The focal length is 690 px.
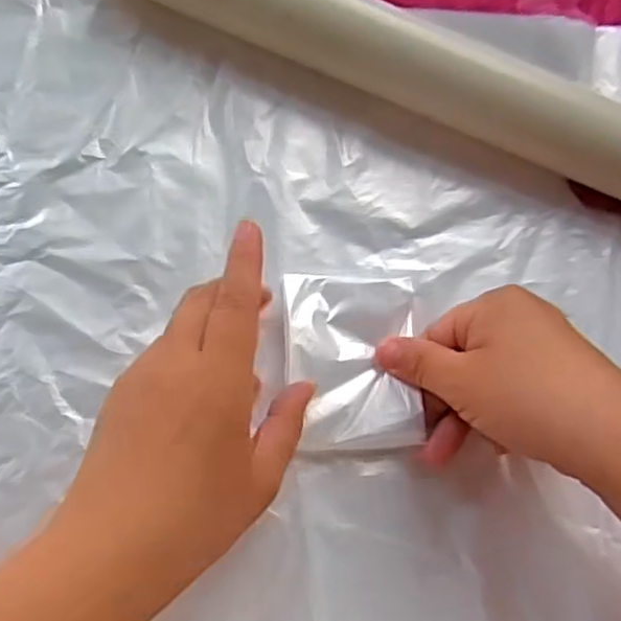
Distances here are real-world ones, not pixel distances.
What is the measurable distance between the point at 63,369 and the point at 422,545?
18.5 centimetres

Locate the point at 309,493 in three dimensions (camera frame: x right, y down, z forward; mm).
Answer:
(0, 85, 315)

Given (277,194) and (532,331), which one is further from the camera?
(277,194)

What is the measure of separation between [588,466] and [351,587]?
0.402 feet

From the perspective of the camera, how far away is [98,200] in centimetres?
32.7

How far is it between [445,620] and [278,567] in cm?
8.1

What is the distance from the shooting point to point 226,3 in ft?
1.07

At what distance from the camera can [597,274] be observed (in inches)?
13.63

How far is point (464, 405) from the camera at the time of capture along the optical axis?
28.5 centimetres

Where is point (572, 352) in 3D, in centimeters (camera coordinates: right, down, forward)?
(10.1, 1.7, 26.7)

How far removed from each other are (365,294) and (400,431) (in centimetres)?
6.6

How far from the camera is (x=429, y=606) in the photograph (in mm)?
313

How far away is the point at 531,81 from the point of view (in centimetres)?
32.6

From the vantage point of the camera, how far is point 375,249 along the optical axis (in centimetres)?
33.9

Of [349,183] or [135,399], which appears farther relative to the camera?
[349,183]

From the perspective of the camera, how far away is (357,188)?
34.0 centimetres

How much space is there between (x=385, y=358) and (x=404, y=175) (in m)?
0.09

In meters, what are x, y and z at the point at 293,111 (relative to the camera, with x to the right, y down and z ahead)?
(-0.009, -0.096, 0.343)

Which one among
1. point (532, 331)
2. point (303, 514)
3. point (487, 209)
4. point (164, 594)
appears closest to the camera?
point (164, 594)

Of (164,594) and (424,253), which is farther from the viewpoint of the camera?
(424,253)

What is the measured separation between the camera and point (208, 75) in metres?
0.34

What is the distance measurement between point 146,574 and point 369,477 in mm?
118

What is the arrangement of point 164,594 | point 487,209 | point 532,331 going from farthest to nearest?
point 487,209
point 532,331
point 164,594
